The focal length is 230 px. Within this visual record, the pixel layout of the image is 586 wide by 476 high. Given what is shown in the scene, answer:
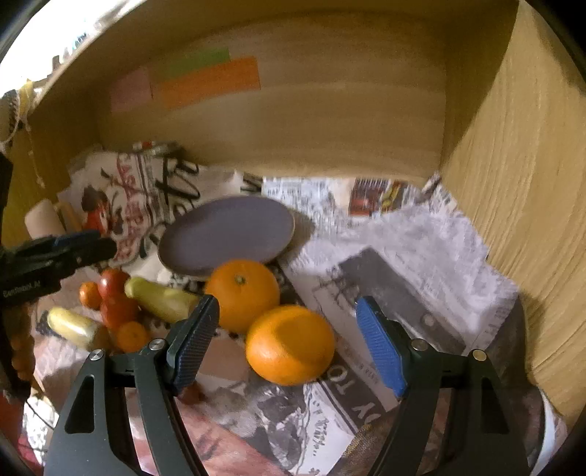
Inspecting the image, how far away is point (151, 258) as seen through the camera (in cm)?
29.2

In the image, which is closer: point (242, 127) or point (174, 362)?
point (174, 362)

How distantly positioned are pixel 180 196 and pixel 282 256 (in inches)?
9.13

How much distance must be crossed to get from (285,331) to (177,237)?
24.2 centimetres

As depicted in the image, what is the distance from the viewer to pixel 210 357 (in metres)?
0.171

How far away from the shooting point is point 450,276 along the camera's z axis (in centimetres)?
22.3

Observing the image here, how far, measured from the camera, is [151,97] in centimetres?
33.6

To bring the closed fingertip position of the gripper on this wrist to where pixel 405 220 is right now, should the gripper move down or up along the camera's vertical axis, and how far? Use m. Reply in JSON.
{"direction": "up", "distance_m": 0.073}

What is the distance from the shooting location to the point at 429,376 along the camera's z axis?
0.171ft

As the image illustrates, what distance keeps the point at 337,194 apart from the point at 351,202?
2.8 cm

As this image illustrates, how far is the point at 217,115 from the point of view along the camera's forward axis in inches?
13.91

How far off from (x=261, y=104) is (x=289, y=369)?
37.7cm

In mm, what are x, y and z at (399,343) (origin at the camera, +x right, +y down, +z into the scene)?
(41, 37, 70)

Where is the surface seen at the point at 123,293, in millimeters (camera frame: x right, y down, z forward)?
(-192, 59, 210)

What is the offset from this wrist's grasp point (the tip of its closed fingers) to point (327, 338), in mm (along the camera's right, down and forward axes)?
(27, 30, 16)

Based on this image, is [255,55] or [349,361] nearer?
[349,361]

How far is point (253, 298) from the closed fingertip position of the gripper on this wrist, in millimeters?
53

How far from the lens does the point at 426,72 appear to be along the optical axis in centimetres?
22.8

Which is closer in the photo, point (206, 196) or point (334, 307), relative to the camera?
point (334, 307)

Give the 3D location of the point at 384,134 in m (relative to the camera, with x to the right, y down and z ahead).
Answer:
(0.160, -0.179, 0.319)

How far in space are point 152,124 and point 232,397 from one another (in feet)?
1.654

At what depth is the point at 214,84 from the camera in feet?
1.031

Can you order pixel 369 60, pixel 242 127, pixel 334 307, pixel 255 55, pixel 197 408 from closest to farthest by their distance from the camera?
pixel 197 408 < pixel 334 307 < pixel 369 60 < pixel 255 55 < pixel 242 127

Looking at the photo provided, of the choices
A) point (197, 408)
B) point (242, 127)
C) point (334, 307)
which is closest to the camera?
point (197, 408)

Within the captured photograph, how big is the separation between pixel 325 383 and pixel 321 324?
0.048 metres

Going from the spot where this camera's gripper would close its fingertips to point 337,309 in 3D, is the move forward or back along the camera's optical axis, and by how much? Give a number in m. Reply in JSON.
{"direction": "forward", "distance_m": 0.079}

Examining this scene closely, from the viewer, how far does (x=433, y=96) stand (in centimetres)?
25.0
